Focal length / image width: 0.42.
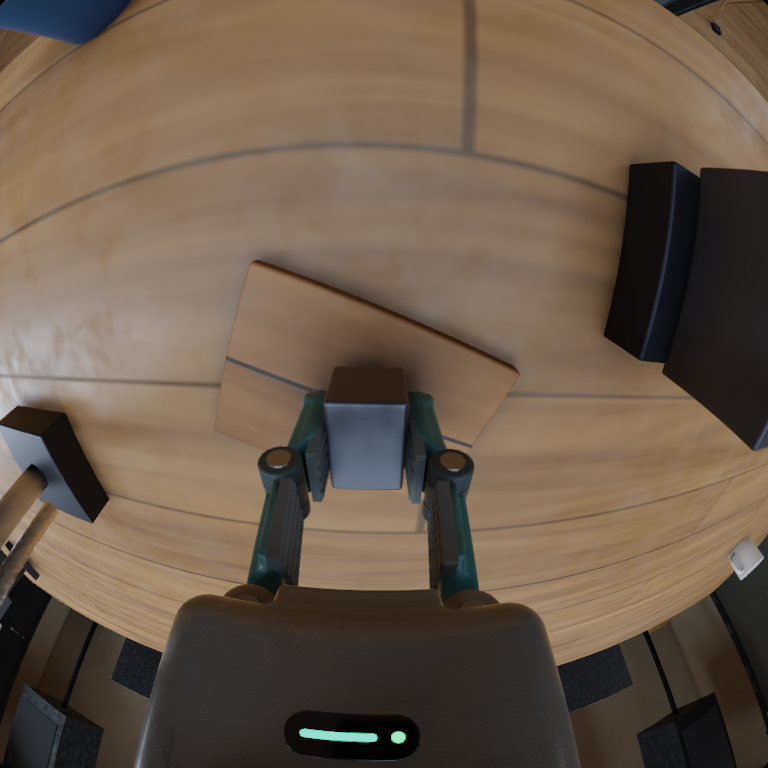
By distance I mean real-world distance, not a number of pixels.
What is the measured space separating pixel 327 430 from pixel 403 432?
0.090 ft

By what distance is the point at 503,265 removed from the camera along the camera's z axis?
0.138 m

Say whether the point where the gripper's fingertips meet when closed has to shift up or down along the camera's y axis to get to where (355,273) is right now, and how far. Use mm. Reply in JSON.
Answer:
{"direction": "up", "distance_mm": 70}

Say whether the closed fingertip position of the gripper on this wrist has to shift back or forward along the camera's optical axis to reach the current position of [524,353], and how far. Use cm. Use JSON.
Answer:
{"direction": "forward", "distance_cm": 2.5}

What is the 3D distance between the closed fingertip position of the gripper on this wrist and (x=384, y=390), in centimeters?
2.6

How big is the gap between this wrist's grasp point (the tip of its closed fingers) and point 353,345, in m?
0.040

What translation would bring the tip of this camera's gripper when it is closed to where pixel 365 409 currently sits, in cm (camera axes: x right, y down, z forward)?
(0.0, -1.2, -2.3)

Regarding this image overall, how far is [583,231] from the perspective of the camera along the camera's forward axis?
0.420ft

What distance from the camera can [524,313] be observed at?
0.490 feet

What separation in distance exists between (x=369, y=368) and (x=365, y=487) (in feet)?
0.162

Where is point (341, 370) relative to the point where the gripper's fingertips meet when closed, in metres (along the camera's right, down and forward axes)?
(-0.011, -0.026, -0.003)

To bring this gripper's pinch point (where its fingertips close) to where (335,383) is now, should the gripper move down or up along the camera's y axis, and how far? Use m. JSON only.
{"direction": "up", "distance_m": 0.021}

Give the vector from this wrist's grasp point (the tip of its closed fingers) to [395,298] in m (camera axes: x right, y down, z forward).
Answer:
(0.012, -0.060, 0.011)

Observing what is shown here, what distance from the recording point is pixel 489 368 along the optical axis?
6.00 inches

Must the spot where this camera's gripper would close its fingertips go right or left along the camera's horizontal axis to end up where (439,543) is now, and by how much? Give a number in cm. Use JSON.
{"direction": "right", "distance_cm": 2.1}

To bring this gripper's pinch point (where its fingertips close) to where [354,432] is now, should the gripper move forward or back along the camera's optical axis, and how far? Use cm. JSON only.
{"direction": "back", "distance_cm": 1.9}

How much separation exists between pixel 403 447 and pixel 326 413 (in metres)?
0.031

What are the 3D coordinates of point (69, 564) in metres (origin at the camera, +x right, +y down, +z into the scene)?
(-0.602, 0.346, 0.341)

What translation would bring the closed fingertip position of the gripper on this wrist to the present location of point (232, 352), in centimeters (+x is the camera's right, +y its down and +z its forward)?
(-6.7, -3.6, 1.1)

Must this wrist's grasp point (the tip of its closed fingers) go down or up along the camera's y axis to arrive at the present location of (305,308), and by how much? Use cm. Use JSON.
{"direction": "up", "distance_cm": 5.4}
